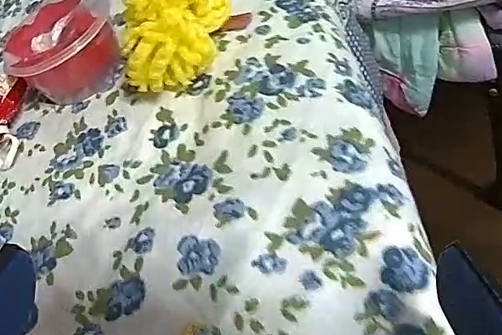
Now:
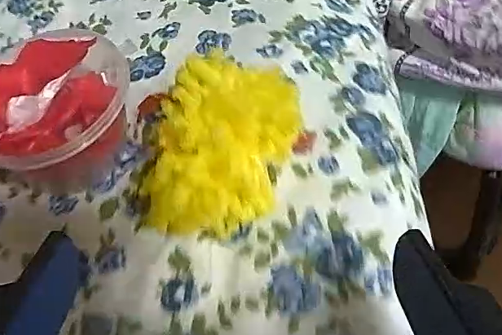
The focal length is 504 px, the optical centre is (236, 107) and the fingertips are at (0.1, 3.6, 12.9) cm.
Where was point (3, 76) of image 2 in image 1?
[26, 31]
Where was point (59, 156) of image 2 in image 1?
[66, 56]
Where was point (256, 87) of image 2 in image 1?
out of view
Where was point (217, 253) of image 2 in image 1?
[189, 101]
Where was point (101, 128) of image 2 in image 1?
[93, 32]
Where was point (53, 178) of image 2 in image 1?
[72, 91]
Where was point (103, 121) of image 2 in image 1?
[93, 27]
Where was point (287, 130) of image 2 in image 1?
out of view
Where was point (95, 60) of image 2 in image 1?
[87, 3]
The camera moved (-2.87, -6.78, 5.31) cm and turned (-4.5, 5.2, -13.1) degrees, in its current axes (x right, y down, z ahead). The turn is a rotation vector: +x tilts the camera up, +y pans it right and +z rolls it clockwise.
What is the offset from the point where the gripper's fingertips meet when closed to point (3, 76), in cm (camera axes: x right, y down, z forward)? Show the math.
In image 1: (26, 31)
Lens distortion: too large to triangulate
Depth by eye ~ 15.7 cm
Right of the camera ~ -7.9 cm
Down from the camera ~ -1.1 cm
From the fingertips = (right, down, depth) - fingertips = (-7.9, -1.1, 15.7) - (0.1, 3.6, 12.9) = (-8.0, -4.7, 2.8) cm
Between the fingers? no
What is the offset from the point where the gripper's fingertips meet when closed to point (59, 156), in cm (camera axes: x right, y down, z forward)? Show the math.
In image 1: (66, 56)
Lens distortion: small
Without the rotation = (66, 56) rotated by (4.5, -5.2, 13.1) degrees = (32, -31)
Shift in y = -31 - 156 = -187 px
Pixels from centre = -31 - 107 = -138 px
Depth = (focal length * move down - pixels from centre * move ahead) / shift = (504 * (-6.78) - (-138) * 5.31) / (-187) = (-3417.12 - (-732.78)) / (-187) = -2684.34 / (-187) = 14.4 cm
Right of the camera ~ -5.3 cm
Down from the camera ~ 1.5 cm
From the fingertips = (right, down, depth) - fingertips = (-5.3, 1.5, 14.4) - (0.1, 3.6, 12.9) = (-5.4, -2.1, 1.5) cm
Between the fingers? no
